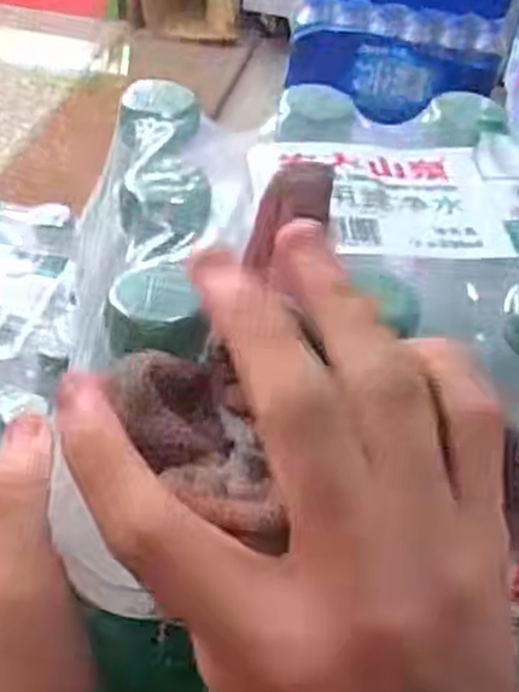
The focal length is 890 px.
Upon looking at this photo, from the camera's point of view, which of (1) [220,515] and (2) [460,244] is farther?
(2) [460,244]

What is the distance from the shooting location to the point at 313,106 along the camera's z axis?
1.167ft

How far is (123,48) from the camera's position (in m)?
2.07

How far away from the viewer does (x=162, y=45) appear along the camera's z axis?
2.01 metres

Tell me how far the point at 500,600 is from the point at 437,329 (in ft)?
0.25

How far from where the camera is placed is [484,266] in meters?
0.29

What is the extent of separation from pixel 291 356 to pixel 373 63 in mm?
1591

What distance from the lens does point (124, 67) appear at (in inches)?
81.95

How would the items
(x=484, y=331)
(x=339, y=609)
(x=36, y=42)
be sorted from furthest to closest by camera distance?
(x=36, y=42), (x=484, y=331), (x=339, y=609)

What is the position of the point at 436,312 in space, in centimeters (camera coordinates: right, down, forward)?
(5.3, -1.0, 27.4)

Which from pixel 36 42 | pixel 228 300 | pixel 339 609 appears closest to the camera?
pixel 339 609

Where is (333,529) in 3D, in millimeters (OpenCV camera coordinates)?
(17, 42, 210)

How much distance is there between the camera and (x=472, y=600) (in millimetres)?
224

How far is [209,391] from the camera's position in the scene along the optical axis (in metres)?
0.25

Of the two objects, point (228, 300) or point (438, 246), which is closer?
point (228, 300)

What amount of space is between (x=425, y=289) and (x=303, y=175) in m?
0.05

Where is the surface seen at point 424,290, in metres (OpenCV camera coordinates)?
(0.050, -0.017, 0.281)

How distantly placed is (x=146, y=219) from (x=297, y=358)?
0.10 m

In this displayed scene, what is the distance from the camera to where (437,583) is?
0.22 m

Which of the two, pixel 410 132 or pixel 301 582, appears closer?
pixel 301 582

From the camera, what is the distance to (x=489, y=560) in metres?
0.23

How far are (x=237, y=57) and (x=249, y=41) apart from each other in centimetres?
4.5

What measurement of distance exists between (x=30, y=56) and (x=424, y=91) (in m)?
0.93
